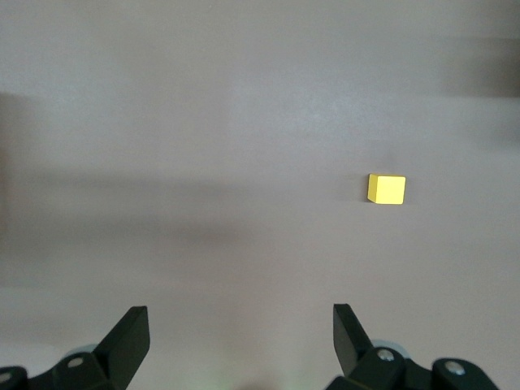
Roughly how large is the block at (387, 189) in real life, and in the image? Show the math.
Actual size ~ 6.4 cm
Endpoints: (367, 188), (403, 190)
Size in pixels = sqrt((403 - 367)**2 + (190 - 188)**2) = 36 px
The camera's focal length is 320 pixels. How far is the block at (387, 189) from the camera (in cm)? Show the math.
Depth = focal length * actual size / size in pixels = 320 * 6.4 / 36 = 56.9 cm
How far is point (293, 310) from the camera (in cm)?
65.2
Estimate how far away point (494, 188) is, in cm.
60.2
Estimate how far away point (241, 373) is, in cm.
68.0
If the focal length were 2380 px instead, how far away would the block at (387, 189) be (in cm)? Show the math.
Depth = focal length * actual size / size in pixels = 2380 * 6.4 / 36 = 423.1 cm
